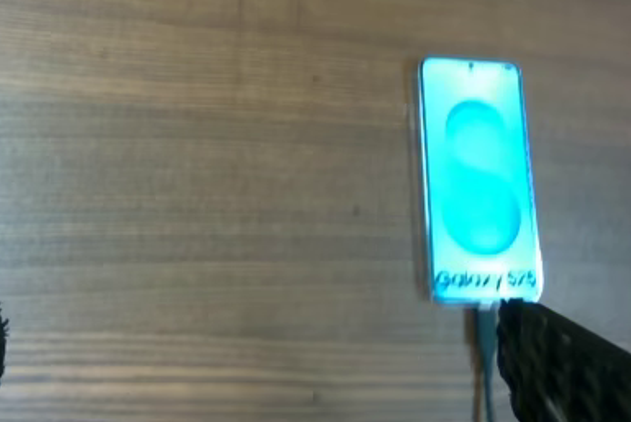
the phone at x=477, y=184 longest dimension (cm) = 14.6
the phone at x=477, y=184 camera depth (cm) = 31.8
